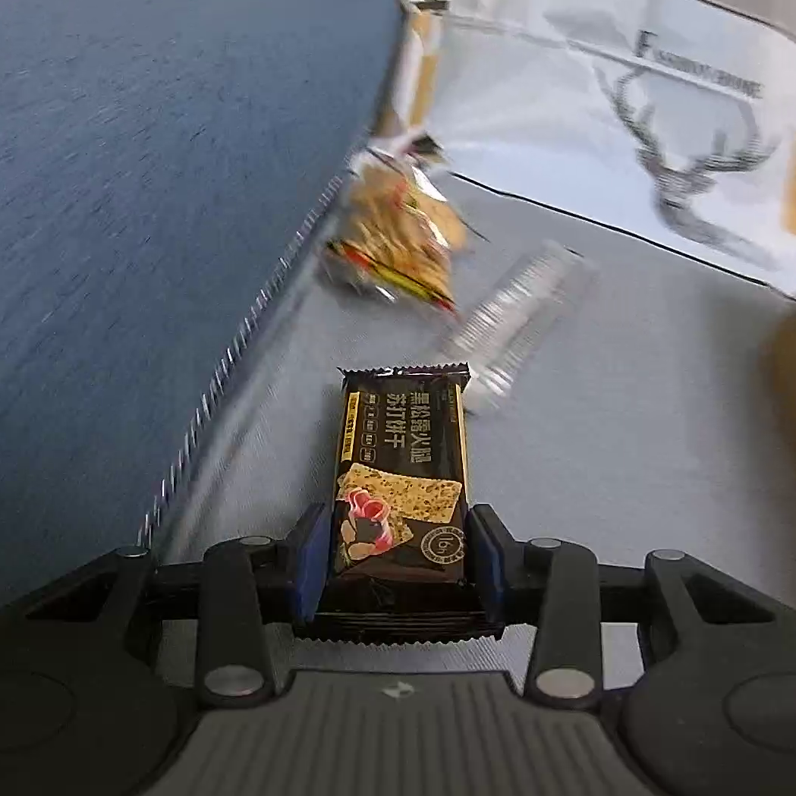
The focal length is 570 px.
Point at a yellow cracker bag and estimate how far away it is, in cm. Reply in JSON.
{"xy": [395, 246], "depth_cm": 27.7}
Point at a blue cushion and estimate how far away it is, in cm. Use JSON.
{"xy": [77, 238], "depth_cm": 9.5}
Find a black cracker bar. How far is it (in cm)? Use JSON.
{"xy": [402, 473], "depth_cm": 14.9}
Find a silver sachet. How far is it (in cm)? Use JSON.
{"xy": [517, 322], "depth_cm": 28.4}
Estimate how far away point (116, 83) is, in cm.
11.1
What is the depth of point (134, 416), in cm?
12.5
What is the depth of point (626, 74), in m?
0.444
